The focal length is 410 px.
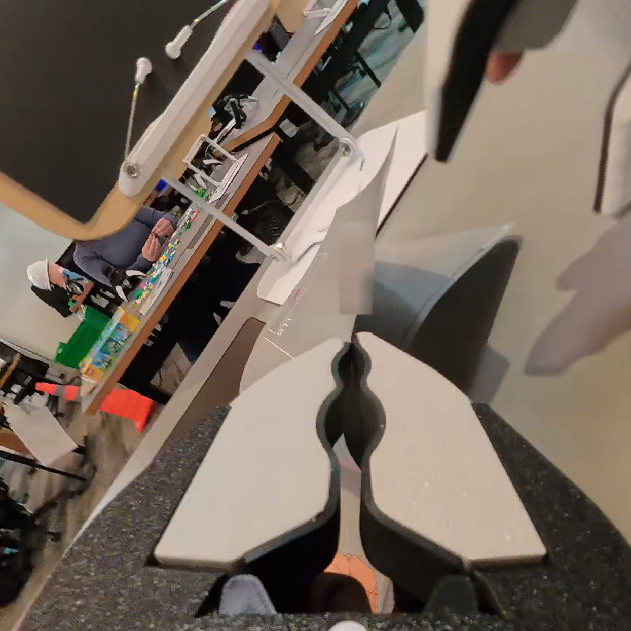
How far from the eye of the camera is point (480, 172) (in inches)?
11.49

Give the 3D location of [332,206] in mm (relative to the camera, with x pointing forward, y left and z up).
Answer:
(427, -20, 105)

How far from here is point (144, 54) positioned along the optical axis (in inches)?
15.03

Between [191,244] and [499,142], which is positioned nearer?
[499,142]

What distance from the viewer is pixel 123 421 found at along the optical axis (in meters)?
3.630

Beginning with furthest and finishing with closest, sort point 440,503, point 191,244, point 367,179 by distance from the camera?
point 191,244 > point 367,179 > point 440,503

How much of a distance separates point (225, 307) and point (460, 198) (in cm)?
220.8

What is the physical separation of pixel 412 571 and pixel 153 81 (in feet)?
1.387

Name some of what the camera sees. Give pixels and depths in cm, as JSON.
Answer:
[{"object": "thin page", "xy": [423, 284], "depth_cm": 19.6}]

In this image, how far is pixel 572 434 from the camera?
14.6 centimetres

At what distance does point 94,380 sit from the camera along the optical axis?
1.528 metres

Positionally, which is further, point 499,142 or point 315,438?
point 499,142

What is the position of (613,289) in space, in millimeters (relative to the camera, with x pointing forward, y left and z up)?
(168, -130, 11)

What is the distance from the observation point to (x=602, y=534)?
0.058 metres

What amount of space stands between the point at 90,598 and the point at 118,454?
3684 millimetres

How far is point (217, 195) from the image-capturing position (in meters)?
1.783

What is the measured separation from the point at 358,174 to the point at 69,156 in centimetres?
24.9

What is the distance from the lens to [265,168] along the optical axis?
4.037 m
